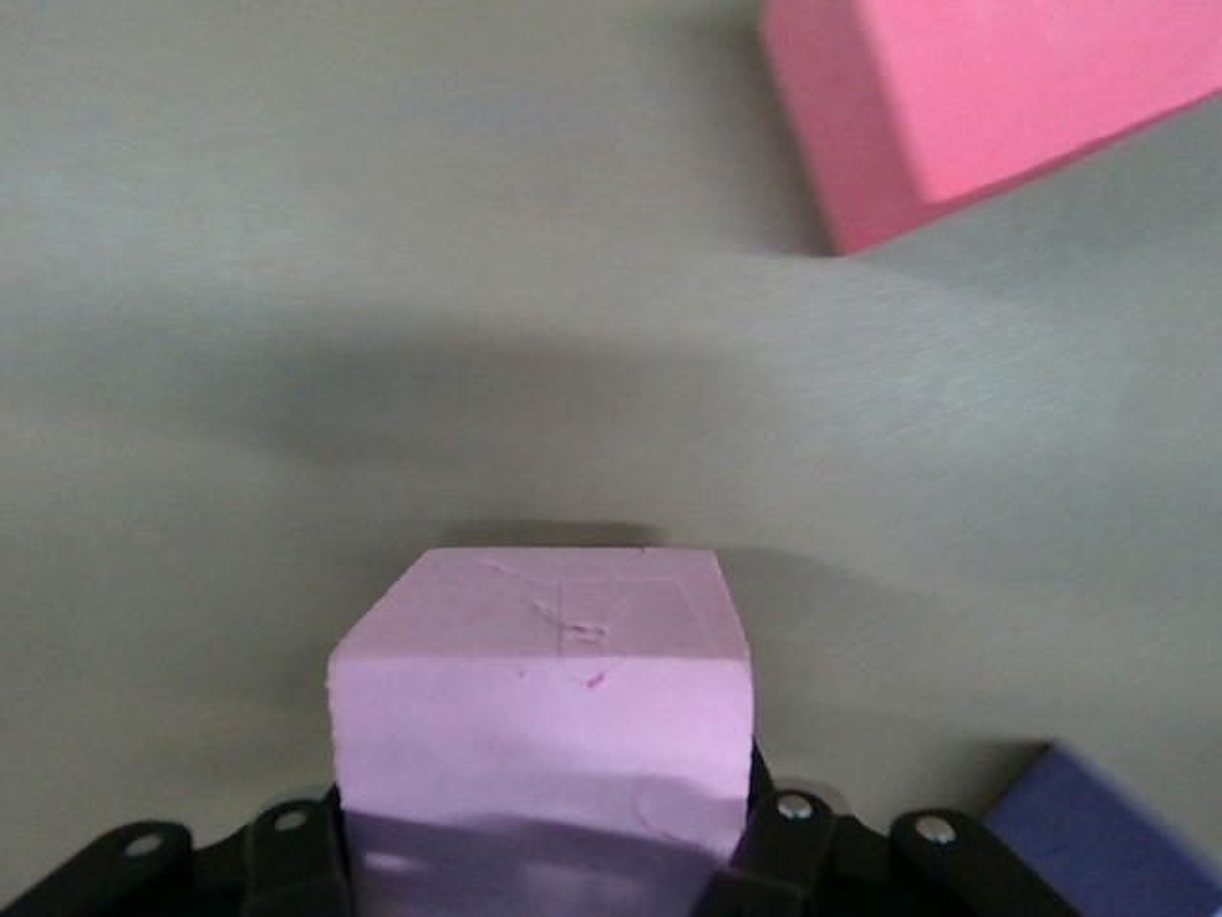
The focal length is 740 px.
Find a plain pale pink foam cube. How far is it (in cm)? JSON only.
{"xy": [541, 705], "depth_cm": 10.8}
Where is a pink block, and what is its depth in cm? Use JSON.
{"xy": [927, 106], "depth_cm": 12.2}
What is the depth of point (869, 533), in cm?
19.0
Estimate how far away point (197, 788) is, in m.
0.209
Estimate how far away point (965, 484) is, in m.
0.187
